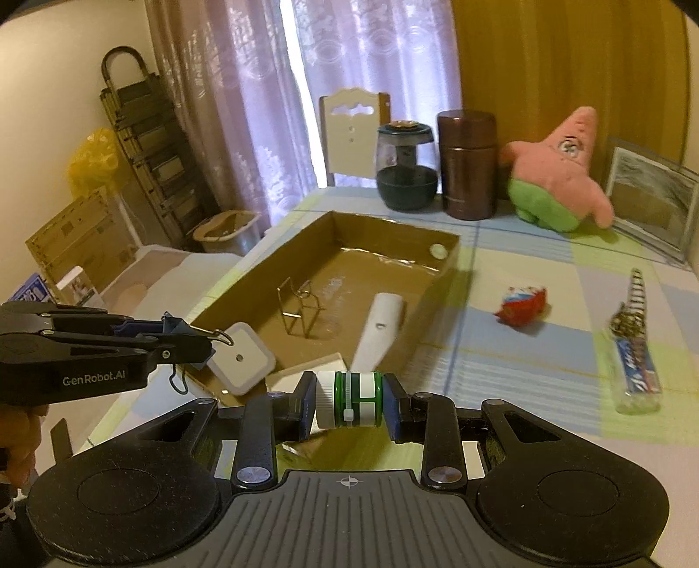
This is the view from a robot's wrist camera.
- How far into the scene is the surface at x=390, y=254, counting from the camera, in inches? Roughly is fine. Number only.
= 19
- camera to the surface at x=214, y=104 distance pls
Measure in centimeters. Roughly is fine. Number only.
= 156
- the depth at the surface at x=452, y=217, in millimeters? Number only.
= 576
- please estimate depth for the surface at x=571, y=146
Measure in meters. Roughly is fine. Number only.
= 0.42
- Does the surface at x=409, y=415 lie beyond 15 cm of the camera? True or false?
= False
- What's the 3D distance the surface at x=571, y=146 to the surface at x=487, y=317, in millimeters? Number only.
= 364
